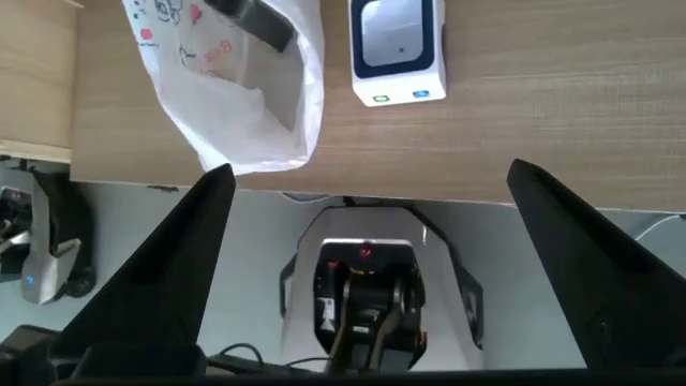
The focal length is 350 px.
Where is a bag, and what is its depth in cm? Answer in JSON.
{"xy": [239, 90], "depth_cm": 46.7}
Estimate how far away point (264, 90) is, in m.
0.497
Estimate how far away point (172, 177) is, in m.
0.552
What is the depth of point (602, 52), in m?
0.343
